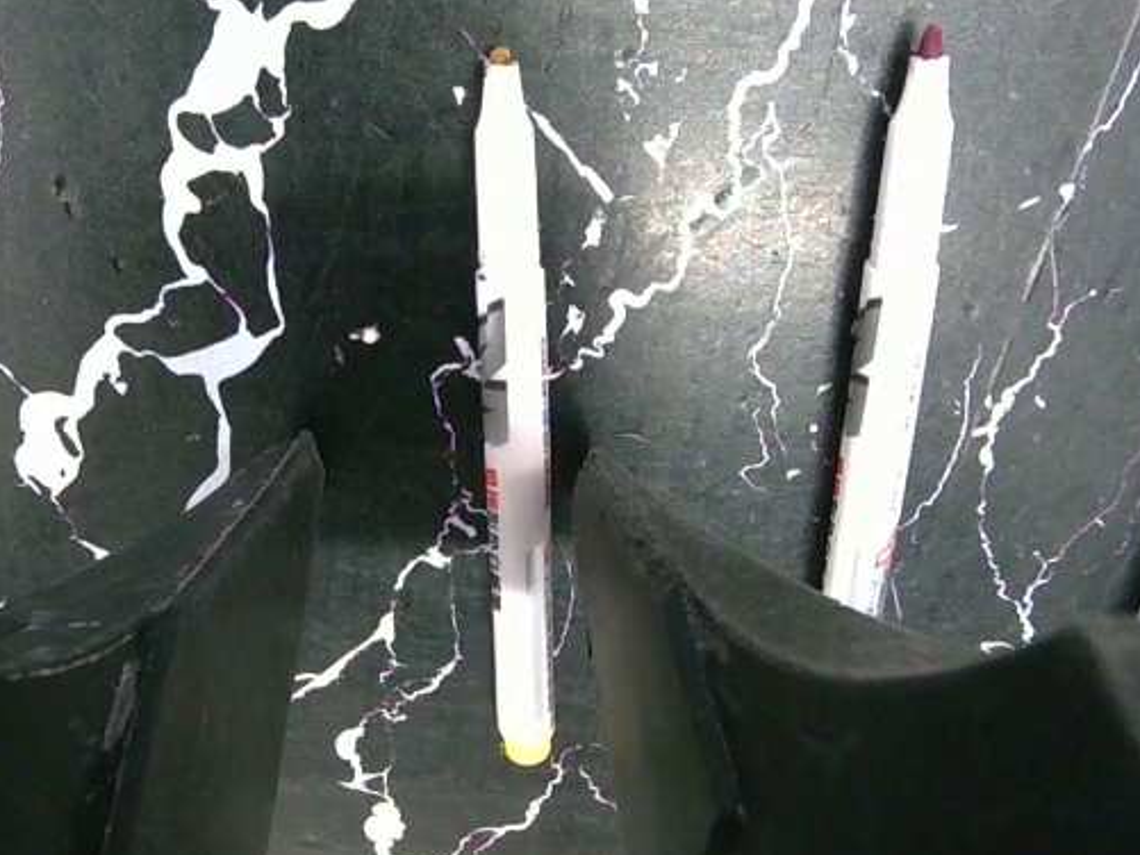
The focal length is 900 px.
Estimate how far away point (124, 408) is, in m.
0.14
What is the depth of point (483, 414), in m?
0.14
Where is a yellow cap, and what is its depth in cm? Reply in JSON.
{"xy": [522, 751], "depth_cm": 16.9}
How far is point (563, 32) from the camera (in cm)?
12.0
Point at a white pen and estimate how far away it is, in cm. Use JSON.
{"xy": [902, 271], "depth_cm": 12.8}
